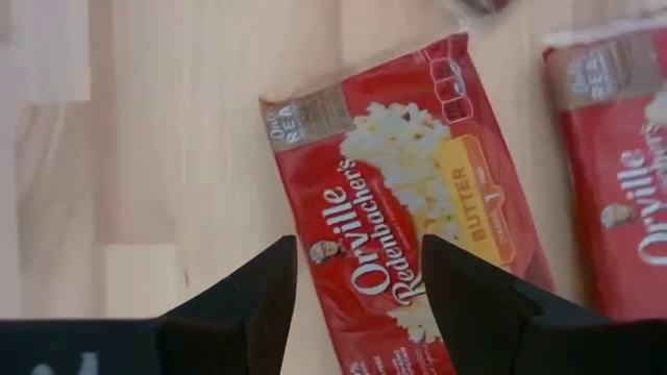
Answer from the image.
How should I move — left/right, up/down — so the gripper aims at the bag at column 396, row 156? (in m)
Right 0.019 m, up 0.016 m
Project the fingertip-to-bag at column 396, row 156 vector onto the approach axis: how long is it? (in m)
0.054 m
